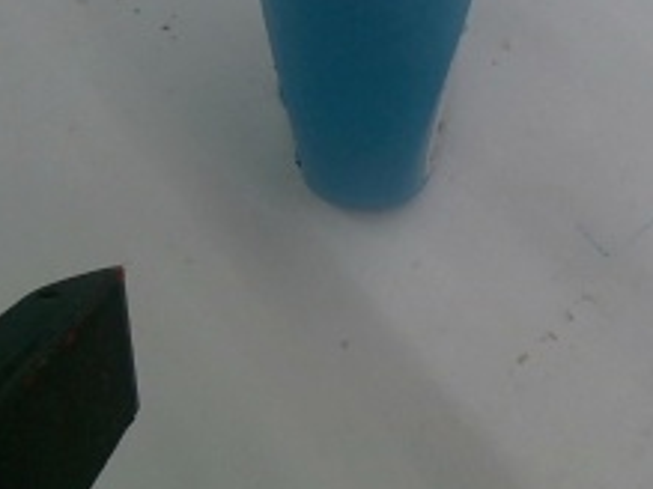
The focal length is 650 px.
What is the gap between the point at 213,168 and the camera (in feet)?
0.750

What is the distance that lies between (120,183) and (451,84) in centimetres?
12.1

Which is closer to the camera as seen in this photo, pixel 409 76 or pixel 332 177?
pixel 409 76

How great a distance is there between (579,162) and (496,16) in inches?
2.49

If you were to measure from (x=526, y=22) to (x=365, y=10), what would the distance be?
135 millimetres

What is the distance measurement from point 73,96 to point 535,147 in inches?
6.52

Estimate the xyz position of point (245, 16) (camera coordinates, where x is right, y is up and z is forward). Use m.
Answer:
(-0.029, 0.084, 0.243)

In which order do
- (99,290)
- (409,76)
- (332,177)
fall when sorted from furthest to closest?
(332,177) > (409,76) > (99,290)

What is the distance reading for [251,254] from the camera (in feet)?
0.721

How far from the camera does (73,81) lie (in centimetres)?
24.1

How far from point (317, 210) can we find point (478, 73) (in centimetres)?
7.7

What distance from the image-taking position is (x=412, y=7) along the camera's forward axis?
124 millimetres

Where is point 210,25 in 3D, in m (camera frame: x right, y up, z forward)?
(-0.042, 0.081, 0.243)

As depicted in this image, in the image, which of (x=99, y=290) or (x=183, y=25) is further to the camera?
(x=183, y=25)

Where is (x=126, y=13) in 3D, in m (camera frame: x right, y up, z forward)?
(-0.074, 0.086, 0.247)

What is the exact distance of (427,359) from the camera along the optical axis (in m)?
0.207

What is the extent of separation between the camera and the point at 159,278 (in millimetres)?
220

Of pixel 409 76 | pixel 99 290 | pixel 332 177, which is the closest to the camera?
pixel 99 290

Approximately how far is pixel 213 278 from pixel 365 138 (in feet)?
0.262

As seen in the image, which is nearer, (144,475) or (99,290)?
(99,290)

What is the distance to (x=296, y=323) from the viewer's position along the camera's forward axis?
0.213m

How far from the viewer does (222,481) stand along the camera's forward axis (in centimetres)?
20.2

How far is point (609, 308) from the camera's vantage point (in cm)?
20.6
